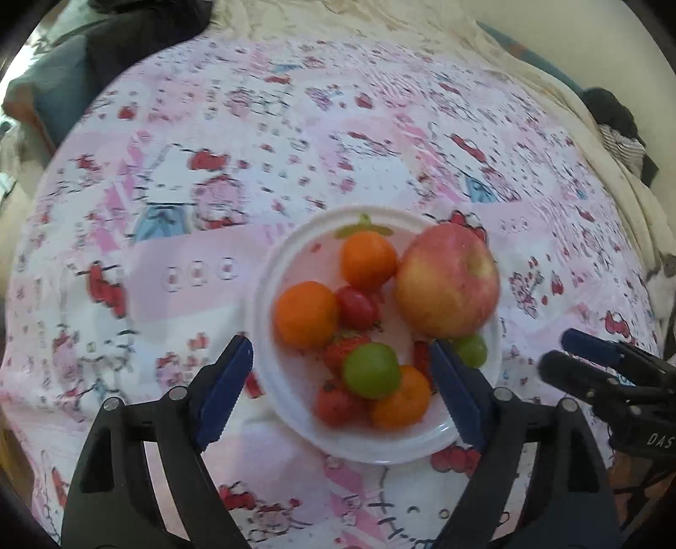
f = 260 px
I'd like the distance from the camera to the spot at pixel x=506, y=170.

I'd say 295 mm.

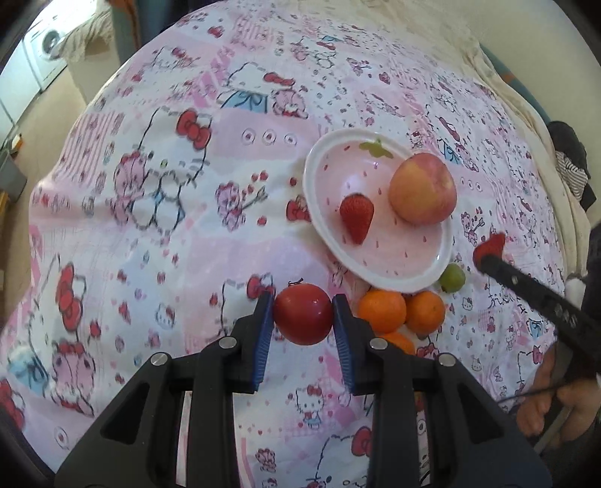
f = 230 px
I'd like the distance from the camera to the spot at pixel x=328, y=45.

I'd say 348 mm.

